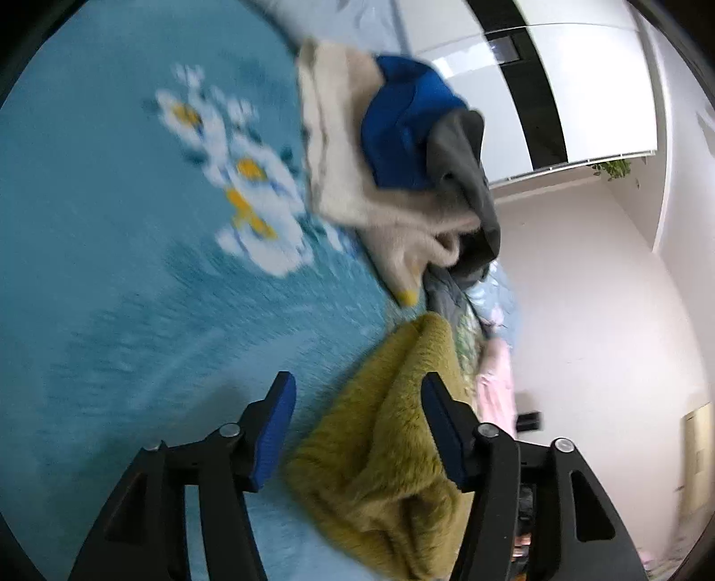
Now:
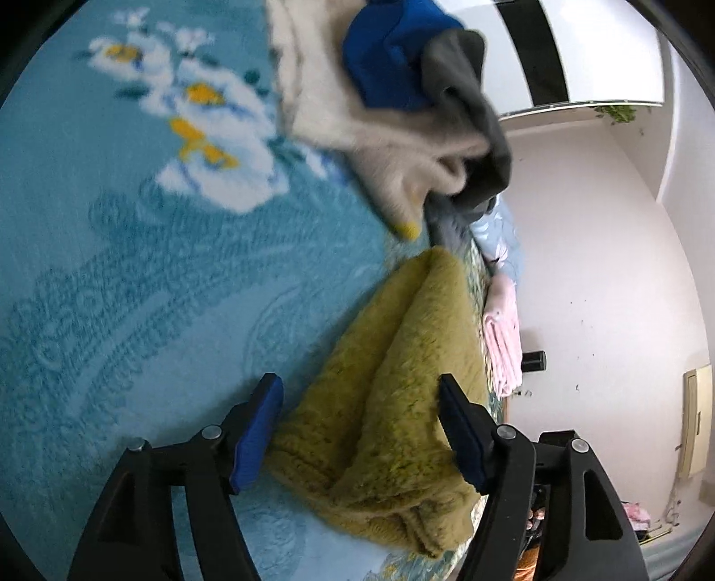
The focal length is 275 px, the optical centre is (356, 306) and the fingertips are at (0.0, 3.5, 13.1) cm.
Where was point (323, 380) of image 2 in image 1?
[335, 411]
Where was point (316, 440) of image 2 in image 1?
[331, 451]
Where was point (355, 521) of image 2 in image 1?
[356, 529]
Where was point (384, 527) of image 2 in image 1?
[376, 546]
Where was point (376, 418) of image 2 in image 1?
[384, 430]
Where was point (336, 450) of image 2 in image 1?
[347, 458]
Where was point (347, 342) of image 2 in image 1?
[353, 385]
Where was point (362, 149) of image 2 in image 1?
[373, 227]
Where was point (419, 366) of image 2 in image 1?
[414, 397]
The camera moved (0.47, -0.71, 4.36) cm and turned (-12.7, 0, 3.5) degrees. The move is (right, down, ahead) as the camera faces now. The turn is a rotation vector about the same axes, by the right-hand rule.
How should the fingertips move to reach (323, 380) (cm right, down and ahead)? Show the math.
In image 1: (335, 411)
Lens distortion: too large to triangulate
Depth ≈ 14.4 cm
Right of the camera = (x - centre x) · depth / focal length = (323 - 356) · 14.4 / 275 = -1.7 cm
Down from the camera = (y - centre y) · depth / focal length = (380 - 306) · 14.4 / 275 = 3.9 cm
From the fingertips = (right, down, depth) - fingertips = (-1.7, 3.9, 14.4) - (0.0, 3.5, 13.1) = (-1.7, 0.4, 1.3) cm
Between the fingers? maybe
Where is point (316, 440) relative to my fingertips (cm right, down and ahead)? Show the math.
In image 1: (331, 451)
Lens distortion: too large to triangulate
Depth ≈ 11.3 cm
Right of the camera ≈ -1.8 cm
Down from the camera ≈ 6.1 cm
From the fingertips = (right, down, depth) - fingertips = (-1.8, 6.1, 11.3) - (0.0, 3.5, 13.1) = (-1.8, 2.6, -1.8) cm
Between the fingers? no
